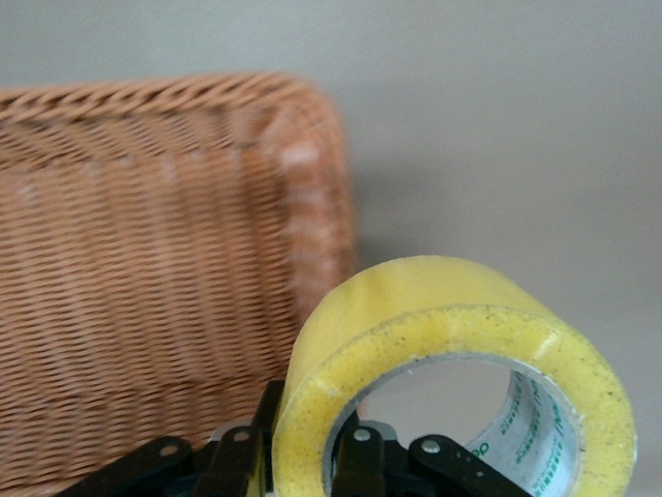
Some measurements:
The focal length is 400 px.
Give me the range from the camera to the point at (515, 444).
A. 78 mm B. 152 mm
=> B. 152 mm
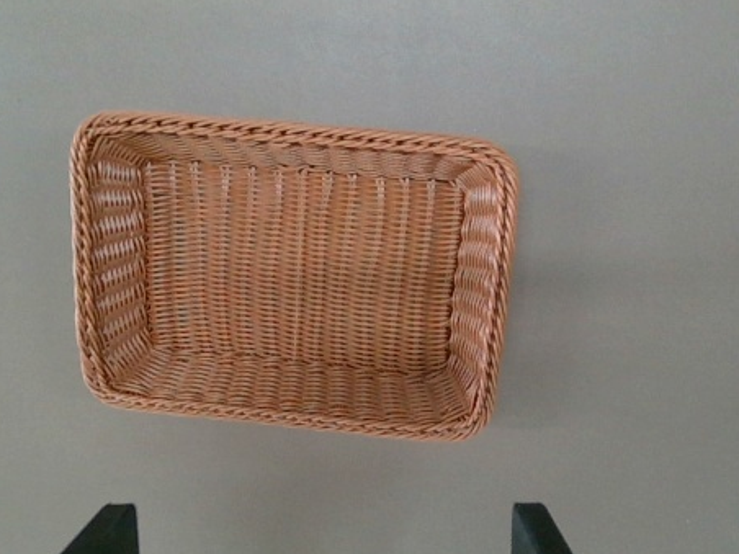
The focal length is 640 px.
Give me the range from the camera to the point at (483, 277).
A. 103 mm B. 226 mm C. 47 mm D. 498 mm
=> D. 498 mm
